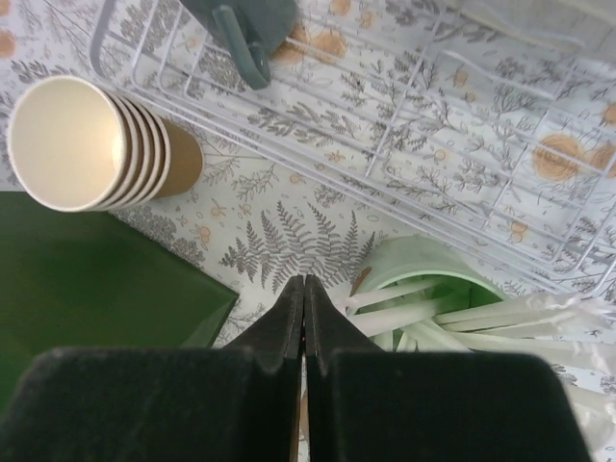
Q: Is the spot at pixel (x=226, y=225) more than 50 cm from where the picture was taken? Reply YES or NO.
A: NO
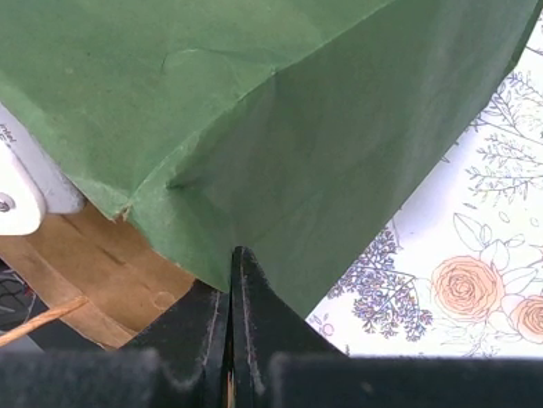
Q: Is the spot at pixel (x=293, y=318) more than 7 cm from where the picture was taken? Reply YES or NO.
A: YES
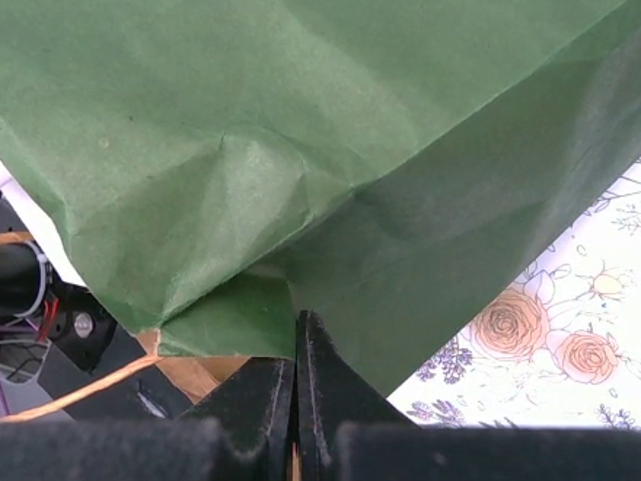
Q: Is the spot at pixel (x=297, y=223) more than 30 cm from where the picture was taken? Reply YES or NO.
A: NO
